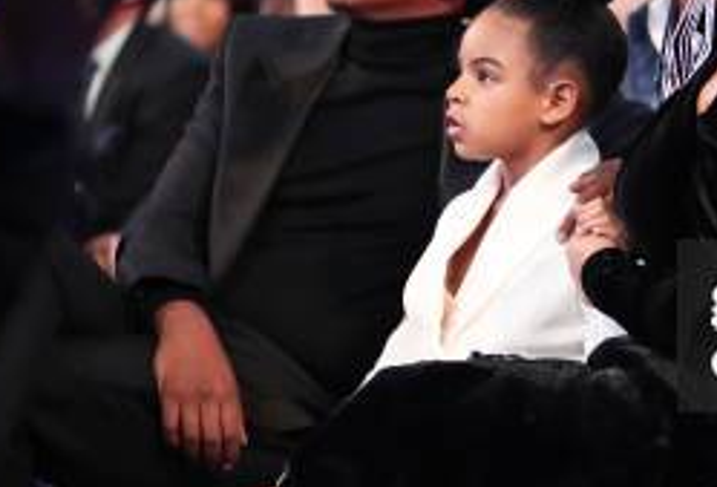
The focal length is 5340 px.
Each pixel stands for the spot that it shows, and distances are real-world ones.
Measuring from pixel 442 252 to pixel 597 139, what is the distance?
1.69 feet

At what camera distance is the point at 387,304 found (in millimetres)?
10344

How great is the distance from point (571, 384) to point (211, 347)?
4.65 feet

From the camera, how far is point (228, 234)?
10342 mm

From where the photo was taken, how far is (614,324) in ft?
29.0

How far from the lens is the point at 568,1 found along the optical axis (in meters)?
9.64

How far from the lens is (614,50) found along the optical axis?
31.6 ft

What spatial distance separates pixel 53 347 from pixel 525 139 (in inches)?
36.7

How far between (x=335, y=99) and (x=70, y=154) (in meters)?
5.62

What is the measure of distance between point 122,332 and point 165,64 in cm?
355

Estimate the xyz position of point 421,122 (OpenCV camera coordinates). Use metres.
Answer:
(0.12, -0.24, 10.53)

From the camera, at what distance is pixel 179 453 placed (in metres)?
9.75

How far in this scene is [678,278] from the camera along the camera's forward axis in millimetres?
8500

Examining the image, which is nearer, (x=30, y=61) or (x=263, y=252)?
(x=30, y=61)

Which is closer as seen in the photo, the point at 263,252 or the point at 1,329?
the point at 1,329

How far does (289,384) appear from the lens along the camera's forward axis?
10.1m

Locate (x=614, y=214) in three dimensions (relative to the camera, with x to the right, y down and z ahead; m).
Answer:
(0.42, -0.05, 8.76)

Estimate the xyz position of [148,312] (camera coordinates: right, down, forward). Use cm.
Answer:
(-40, 13, 1022)

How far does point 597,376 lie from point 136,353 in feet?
5.09

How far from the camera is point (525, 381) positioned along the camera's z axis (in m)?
8.71
